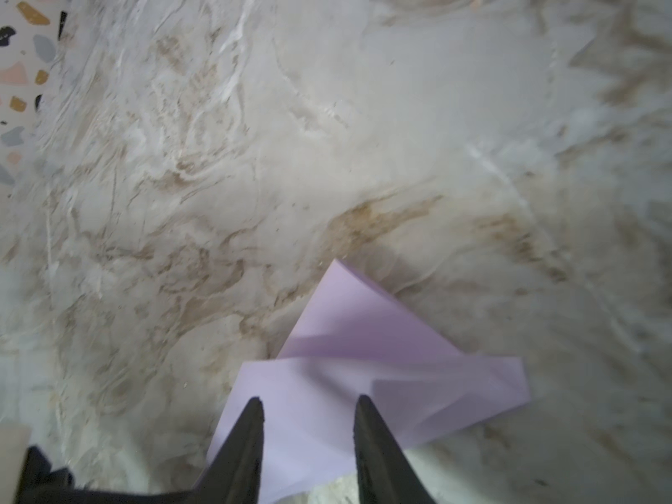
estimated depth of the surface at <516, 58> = 13 cm.
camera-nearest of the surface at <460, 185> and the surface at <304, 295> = The surface at <460, 185>.
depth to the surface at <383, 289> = 13 cm.
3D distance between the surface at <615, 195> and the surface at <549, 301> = 4 cm.
